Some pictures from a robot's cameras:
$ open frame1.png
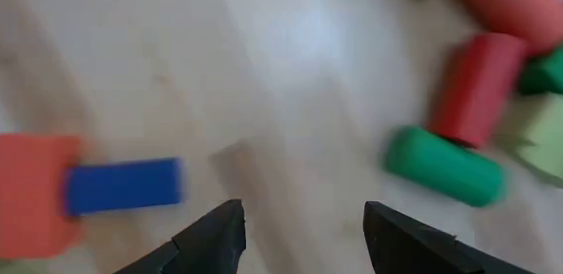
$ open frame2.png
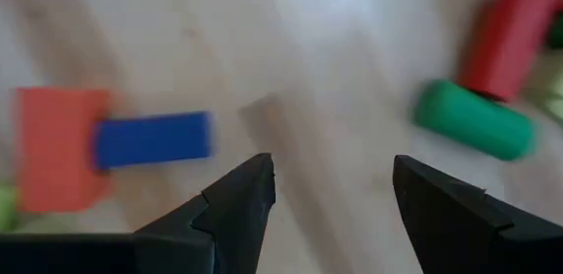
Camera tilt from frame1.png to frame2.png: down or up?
down
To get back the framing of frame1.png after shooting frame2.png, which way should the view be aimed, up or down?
up
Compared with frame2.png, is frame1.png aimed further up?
yes
